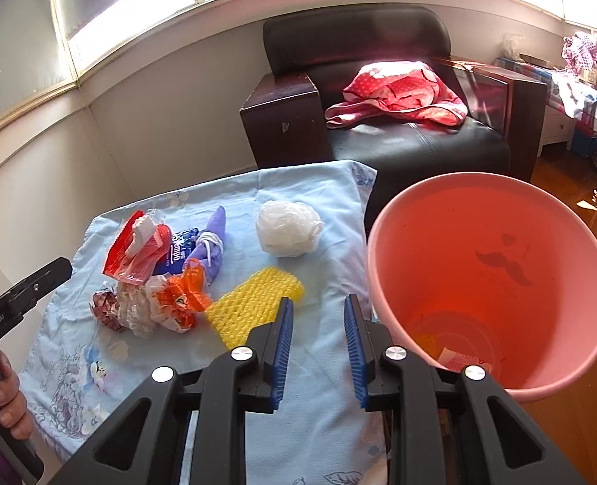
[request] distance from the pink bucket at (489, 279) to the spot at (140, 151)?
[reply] approx. 1519 millimeters
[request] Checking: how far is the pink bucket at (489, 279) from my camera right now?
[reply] approx. 279 millimeters
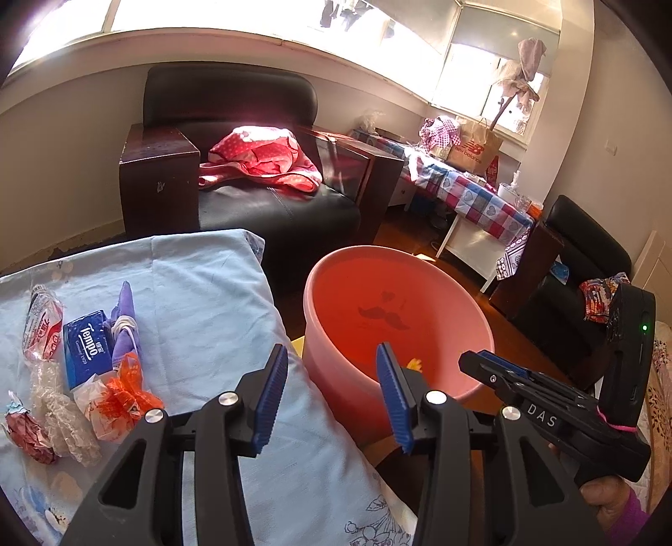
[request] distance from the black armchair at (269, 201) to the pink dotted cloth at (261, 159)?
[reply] approx. 220 millimeters
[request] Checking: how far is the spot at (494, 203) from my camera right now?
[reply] approx. 1111 millimeters
